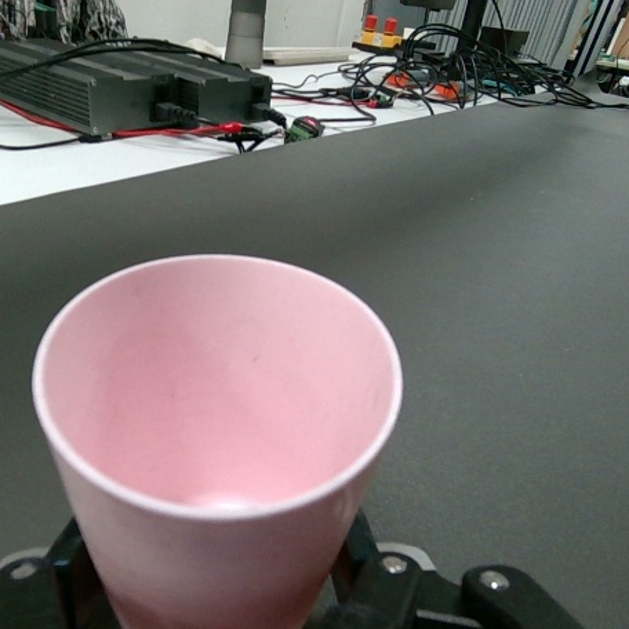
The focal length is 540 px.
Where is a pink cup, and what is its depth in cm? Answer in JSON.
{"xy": [220, 392], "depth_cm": 14.4}
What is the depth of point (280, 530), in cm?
8.1
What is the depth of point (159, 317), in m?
0.128
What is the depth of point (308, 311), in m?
0.128
